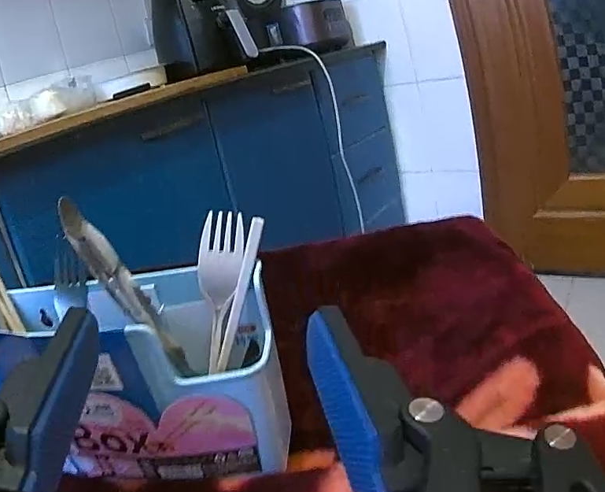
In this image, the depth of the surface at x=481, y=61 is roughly 127.6 cm.
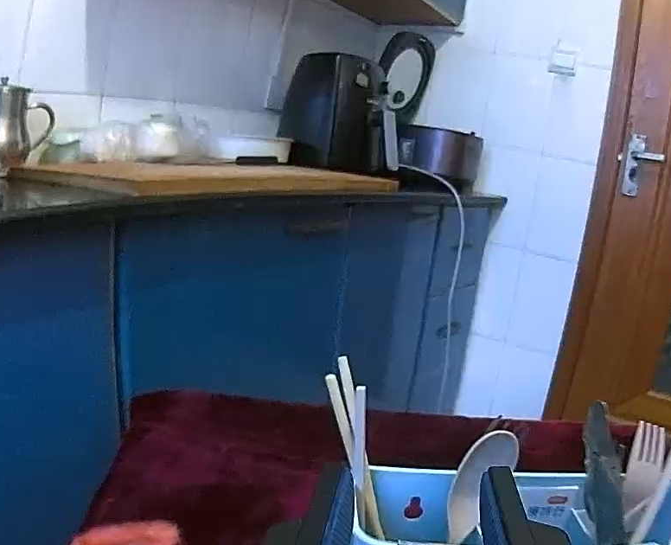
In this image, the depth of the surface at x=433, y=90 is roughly 163.2 cm.
